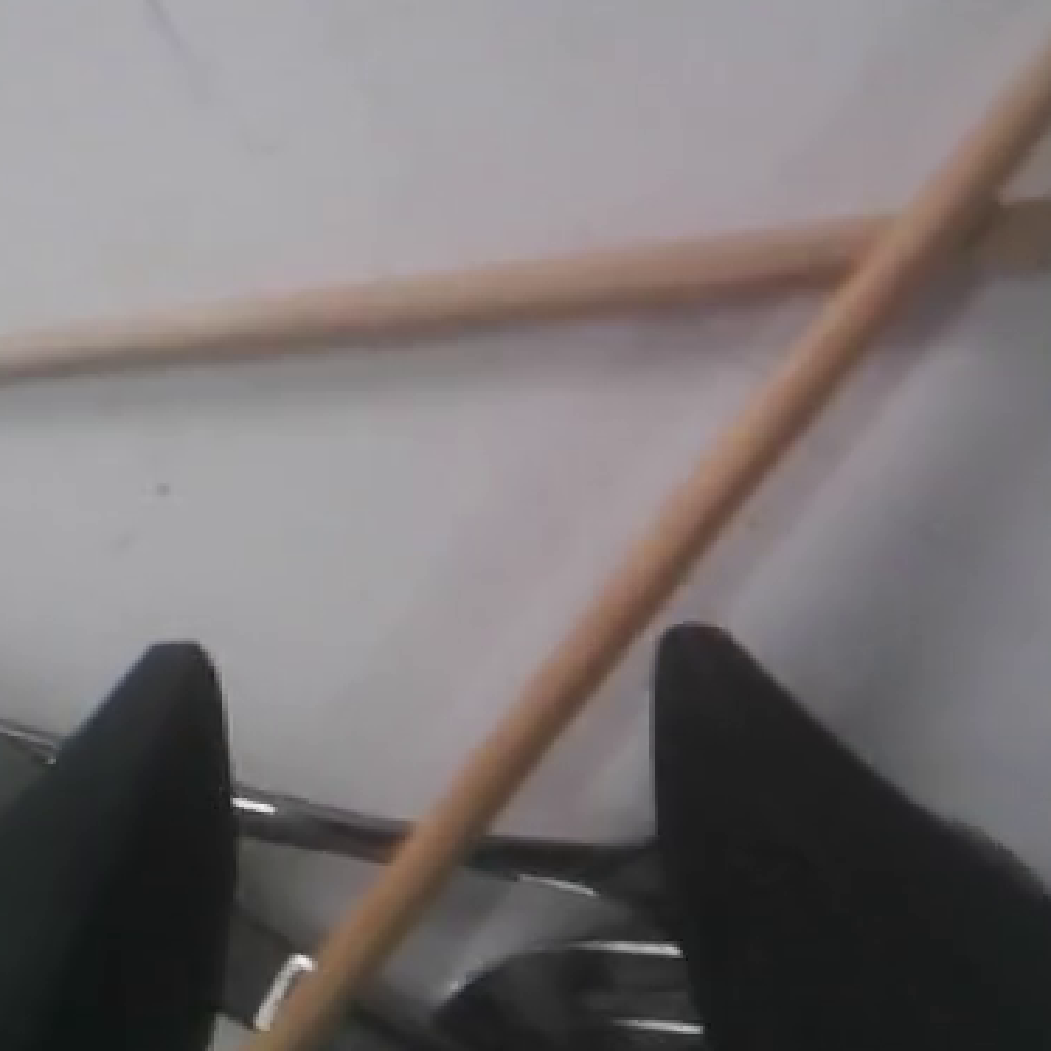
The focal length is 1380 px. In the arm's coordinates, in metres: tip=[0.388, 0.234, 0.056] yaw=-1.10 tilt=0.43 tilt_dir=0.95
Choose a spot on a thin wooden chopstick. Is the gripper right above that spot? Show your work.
Thin wooden chopstick: at (928, 231)
Spot straight below the gripper: (479, 728)
Error right in the picture: about 0.051 m
Error up in the picture: about 0.060 m
Picture right, in the arm's axes = (cos(yaw), sin(yaw)) = (cos(-1.10), sin(-1.10)) = (0.454, -0.891)
Picture up, in the arm's axes = (-sin(yaw), cos(yaw)) = (0.891, 0.454)
Move = error right * picture right + error up * picture up = 0.051 * (0.454, -0.891) + 0.060 * (0.891, 0.454) = (0.077, -0.018) m
New position = tip + move = (0.388, 0.234) + (0.077, -0.018) = (0.465, 0.216) m
Length of the move = sqrt(0.077^2 + (-0.018)^2) = 0.079 m
Lined up (within 0.02 m)? 0.079 >= 0.02, so no
